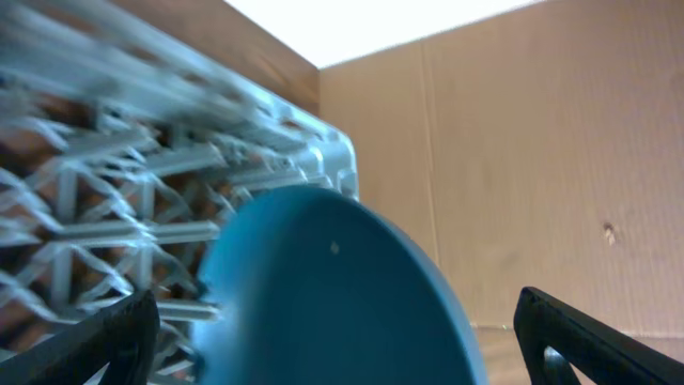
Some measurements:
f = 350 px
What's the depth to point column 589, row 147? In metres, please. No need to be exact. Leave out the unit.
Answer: 0.41
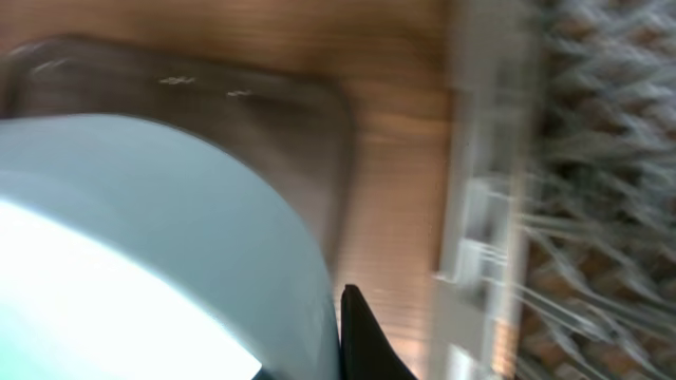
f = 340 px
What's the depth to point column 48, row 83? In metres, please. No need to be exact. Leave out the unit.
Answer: 0.29
